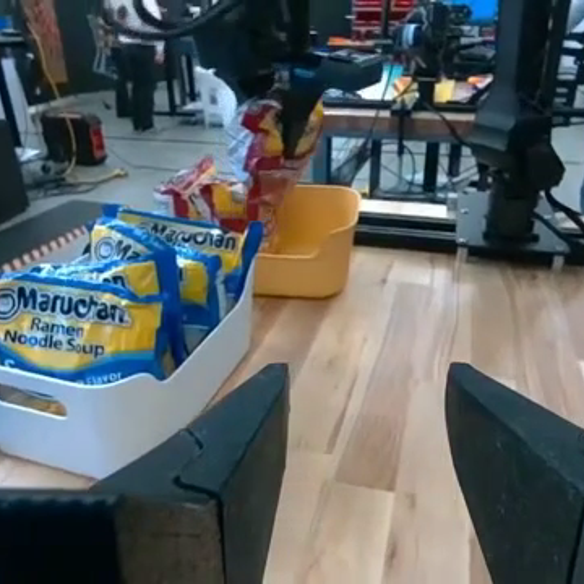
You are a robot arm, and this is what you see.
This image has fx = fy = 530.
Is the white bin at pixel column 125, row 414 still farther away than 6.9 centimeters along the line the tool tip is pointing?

Yep.

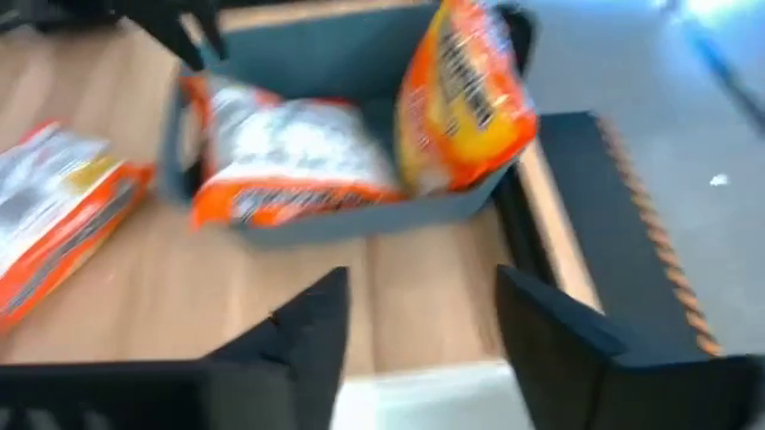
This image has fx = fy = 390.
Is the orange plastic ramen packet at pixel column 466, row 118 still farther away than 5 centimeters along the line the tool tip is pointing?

Yep.

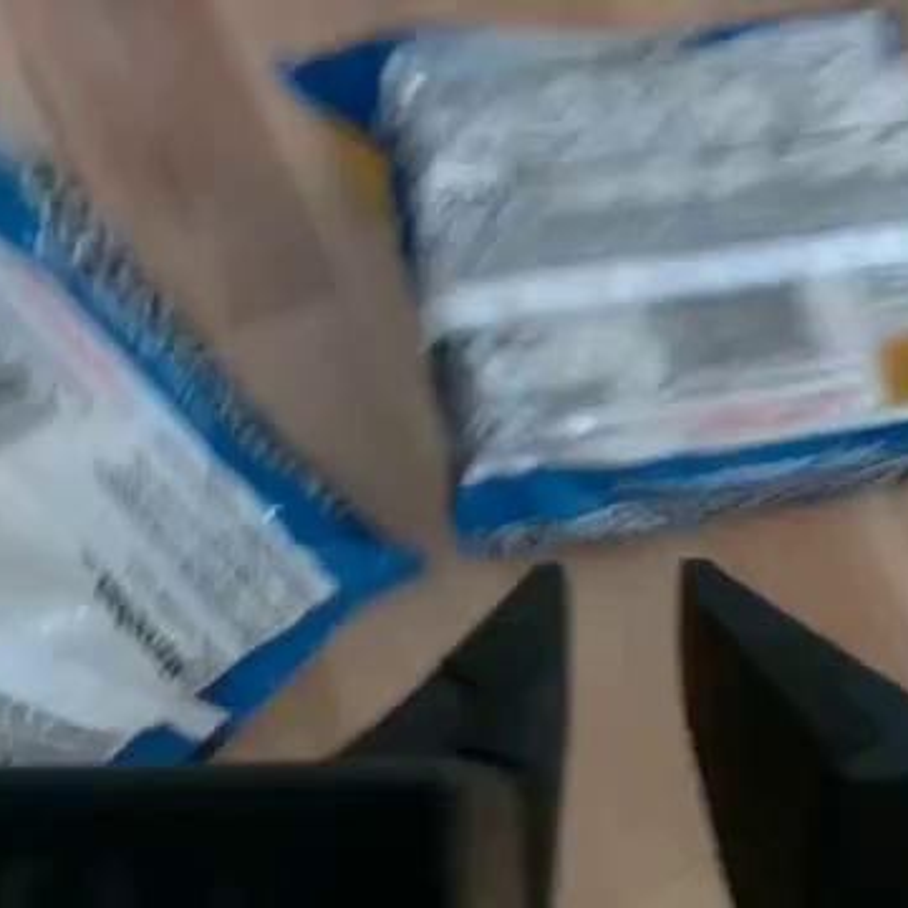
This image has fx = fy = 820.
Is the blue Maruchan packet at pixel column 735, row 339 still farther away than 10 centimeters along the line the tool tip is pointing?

Nope.

